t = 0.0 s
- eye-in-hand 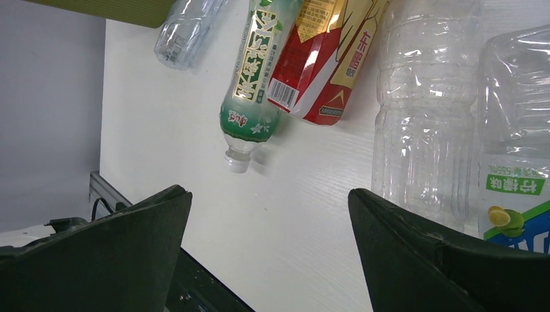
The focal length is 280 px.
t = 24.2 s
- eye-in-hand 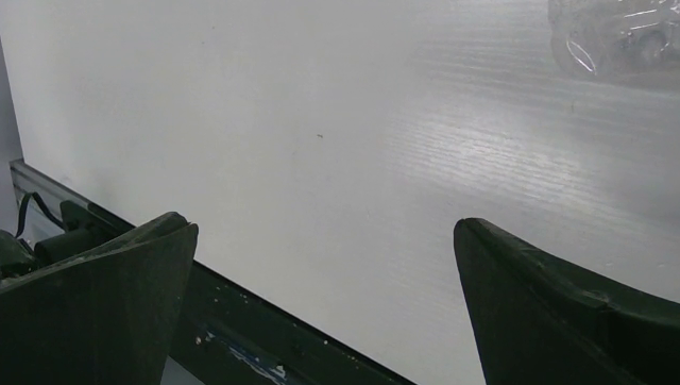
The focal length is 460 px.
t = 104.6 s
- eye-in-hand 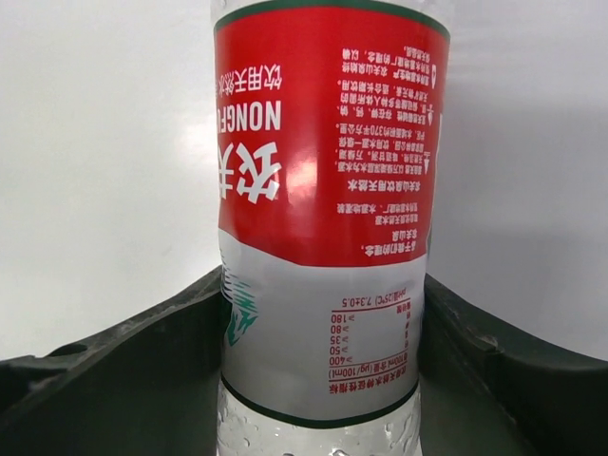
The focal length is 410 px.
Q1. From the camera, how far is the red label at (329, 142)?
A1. around 87 mm

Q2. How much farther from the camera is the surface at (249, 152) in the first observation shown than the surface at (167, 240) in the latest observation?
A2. 123 mm

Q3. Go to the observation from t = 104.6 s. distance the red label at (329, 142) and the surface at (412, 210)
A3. around 27 mm

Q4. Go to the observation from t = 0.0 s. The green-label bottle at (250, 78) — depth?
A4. around 275 mm

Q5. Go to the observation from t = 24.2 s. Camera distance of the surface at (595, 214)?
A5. around 200 mm

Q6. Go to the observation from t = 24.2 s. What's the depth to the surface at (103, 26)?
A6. around 416 mm

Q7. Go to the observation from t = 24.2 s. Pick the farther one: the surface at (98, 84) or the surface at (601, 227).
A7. the surface at (98, 84)

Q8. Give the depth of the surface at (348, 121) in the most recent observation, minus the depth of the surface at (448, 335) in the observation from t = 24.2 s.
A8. -180 mm

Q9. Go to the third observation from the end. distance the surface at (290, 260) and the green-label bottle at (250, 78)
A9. around 212 mm

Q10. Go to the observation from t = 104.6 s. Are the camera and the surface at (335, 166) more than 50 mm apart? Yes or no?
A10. yes

